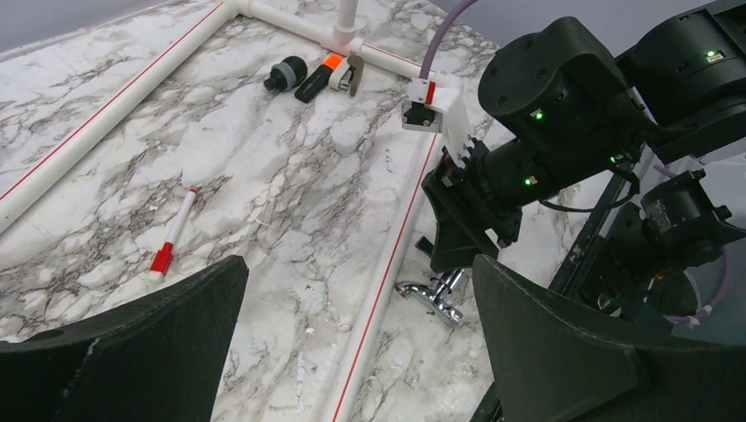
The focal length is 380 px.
If this image were projected onto a thin screen and watched from behind the screen, would the shiny chrome faucet near (431, 294) appear to the right or left of the white pipe near (50, 169)?
Answer:
left
If the photo were rotated 180 degrees, which side of the white pipe near (50, 169) would the shiny chrome faucet near (431, 294) be on, left or right?
Answer:
left
